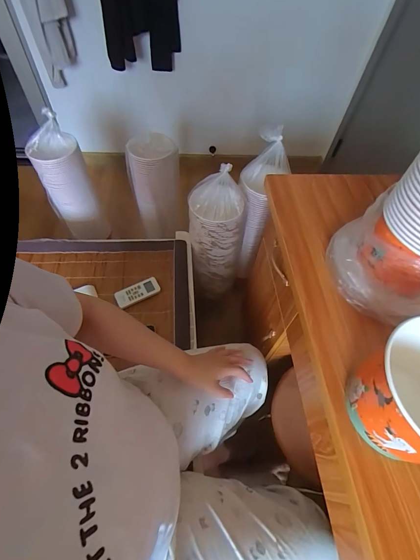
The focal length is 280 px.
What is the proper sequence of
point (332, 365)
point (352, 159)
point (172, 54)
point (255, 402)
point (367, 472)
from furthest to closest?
point (352, 159) > point (172, 54) > point (255, 402) > point (332, 365) > point (367, 472)

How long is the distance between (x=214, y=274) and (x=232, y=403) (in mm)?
515

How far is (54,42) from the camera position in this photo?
125.7cm

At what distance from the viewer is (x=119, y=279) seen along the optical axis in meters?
0.890

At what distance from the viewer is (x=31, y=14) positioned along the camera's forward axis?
1174 mm

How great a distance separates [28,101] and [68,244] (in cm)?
114.8

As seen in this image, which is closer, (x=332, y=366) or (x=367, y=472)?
(x=367, y=472)

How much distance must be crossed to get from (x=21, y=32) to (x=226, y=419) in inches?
69.89

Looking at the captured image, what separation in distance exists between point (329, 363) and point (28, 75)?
1929 millimetres

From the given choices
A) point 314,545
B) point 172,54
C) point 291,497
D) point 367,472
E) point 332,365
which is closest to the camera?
point 367,472

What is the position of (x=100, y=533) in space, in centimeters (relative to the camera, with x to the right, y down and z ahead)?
(-9.6, 22.4, 24.7)

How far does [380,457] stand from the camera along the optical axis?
36.6cm

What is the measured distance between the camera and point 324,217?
24.68 inches

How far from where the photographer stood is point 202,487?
53.8cm

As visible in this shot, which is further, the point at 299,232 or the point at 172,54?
the point at 172,54

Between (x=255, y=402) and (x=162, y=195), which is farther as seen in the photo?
(x=162, y=195)

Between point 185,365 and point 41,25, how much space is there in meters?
1.553

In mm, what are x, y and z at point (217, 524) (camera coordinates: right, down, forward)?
(12, 420, 479)

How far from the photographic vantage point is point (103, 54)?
1.513m

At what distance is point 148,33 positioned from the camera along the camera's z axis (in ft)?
4.402

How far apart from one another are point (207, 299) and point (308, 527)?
83.1 cm

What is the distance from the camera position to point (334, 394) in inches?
16.54

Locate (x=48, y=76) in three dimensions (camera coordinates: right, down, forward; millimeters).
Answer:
(-807, -1013, 1421)
